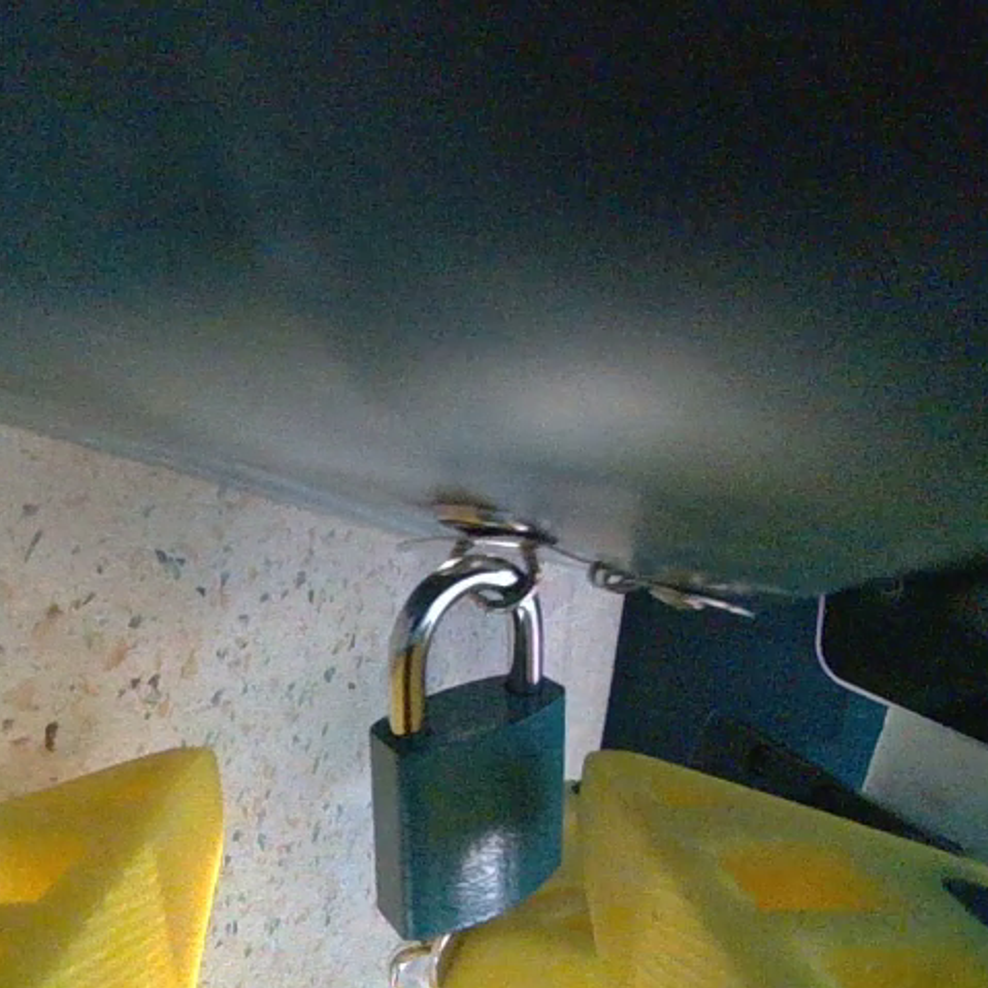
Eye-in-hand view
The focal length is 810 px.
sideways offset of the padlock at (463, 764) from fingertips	right 0.7 cm
